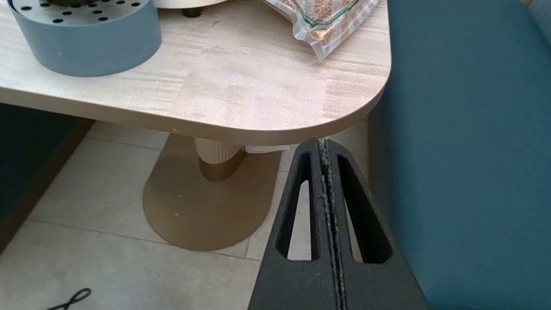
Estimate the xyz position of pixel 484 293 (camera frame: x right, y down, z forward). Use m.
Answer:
(0.317, 0.210, 0.525)

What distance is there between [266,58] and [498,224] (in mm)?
504

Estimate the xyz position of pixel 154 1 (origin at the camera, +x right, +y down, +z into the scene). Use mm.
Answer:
(-112, -142, 341)

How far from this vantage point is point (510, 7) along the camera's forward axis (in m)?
1.09

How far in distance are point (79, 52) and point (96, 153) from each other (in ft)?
2.87

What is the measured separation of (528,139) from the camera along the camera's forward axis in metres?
0.73

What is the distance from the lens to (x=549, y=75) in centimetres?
88.2

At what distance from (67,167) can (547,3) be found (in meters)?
1.50

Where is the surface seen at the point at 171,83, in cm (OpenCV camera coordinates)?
(-9.3, -6.4, 32.8)

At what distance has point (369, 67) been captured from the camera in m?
0.37

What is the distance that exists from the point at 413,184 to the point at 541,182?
25.4 centimetres

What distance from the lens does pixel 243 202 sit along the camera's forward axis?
100.0cm

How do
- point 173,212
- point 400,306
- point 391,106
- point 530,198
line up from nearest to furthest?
point 400,306 < point 530,198 < point 391,106 < point 173,212

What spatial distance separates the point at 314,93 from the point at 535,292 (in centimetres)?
49.2

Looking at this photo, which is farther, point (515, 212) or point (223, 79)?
point (515, 212)

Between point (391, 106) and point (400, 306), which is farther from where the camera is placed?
point (391, 106)

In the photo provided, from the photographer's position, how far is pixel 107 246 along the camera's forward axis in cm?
90.9

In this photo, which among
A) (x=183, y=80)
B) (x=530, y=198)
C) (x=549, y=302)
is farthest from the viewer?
(x=530, y=198)

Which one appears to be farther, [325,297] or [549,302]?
[549,302]

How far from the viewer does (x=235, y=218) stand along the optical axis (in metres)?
0.97

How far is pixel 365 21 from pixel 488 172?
0.43 meters

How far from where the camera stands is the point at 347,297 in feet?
0.22

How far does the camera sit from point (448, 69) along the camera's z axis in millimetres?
868
